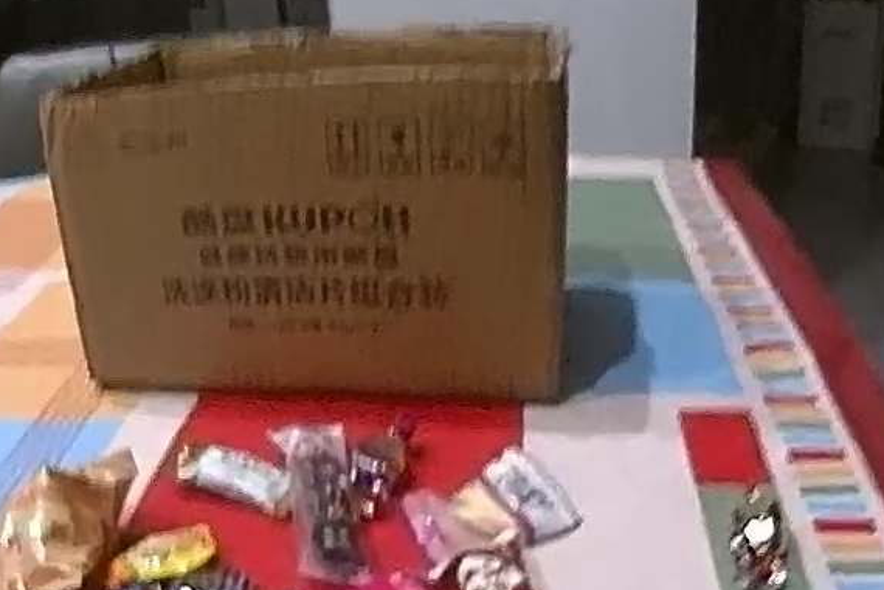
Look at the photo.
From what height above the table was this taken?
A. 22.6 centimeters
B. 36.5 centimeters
A.
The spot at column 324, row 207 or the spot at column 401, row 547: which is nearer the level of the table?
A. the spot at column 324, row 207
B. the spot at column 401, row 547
B.
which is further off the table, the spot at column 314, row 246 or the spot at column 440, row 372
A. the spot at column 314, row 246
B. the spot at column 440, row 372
A.
